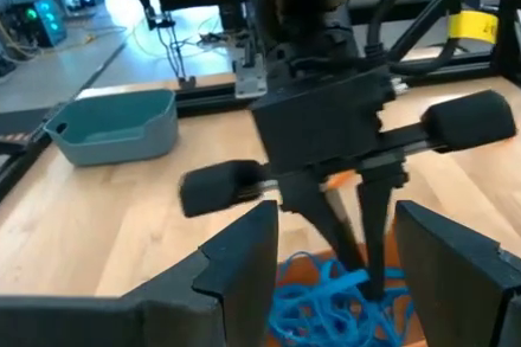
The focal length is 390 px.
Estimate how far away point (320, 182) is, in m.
0.21
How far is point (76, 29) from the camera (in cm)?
472.0
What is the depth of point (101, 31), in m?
4.51
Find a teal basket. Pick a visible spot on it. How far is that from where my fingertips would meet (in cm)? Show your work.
Where the fingertips would meet: pixel (340, 223), depth ≈ 11.0 cm
Teal basket: pixel (108, 129), depth ≈ 56.2 cm
Forward = object depth - fingertip depth = 56.2 - 11.0 = 45.2 cm
Right of the fingertips ≈ -30.0 cm
Down from the fingertips ≈ -5.8 cm
Straight-line distance = √(forward² + right² + down²) = √(45.2² + (-30.0)² + (-5.8)²) = 54.6 cm
